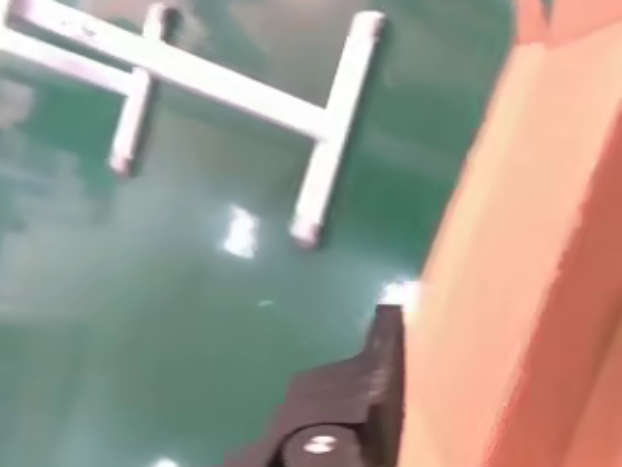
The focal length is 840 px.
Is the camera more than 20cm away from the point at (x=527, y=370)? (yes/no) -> Yes.
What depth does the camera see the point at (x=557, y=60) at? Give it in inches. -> 16.3in from the camera.
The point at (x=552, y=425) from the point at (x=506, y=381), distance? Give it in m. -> About 0.033m.
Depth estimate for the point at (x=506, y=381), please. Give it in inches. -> It's about 13.4in away.
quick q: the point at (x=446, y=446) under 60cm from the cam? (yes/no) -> Yes.
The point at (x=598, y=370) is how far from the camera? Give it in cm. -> Roughly 35.3cm.
